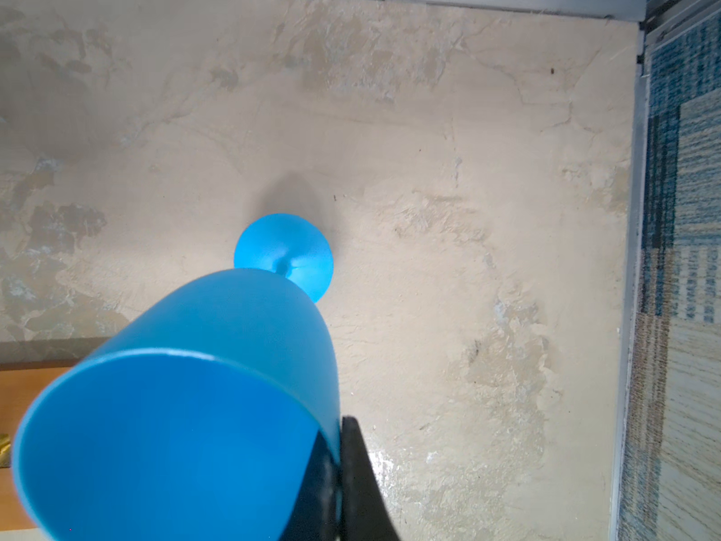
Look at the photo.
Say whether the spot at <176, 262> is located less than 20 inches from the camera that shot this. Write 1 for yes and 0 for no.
1
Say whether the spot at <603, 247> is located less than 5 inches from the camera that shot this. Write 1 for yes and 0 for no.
0
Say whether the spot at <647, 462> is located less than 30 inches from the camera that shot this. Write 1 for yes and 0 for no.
1
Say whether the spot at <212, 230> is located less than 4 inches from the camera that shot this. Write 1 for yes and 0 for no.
0
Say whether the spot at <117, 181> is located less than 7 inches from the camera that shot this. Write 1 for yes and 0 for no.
0
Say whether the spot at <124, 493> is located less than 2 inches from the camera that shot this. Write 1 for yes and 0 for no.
0
